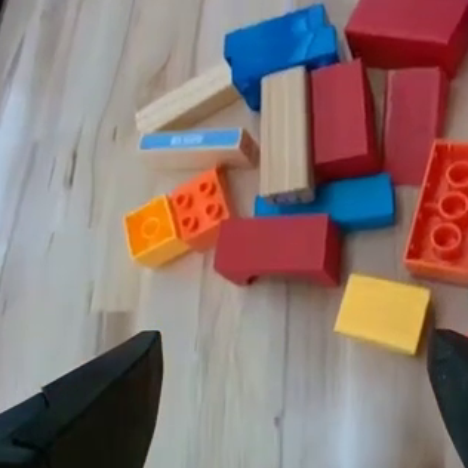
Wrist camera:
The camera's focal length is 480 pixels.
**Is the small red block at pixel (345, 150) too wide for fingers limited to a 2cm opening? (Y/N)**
Y

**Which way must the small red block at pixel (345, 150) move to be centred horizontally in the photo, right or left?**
Left

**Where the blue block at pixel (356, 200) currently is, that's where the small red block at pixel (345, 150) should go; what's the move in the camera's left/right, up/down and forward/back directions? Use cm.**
0.6cm right, then 2.5cm down, then 0.5cm forward

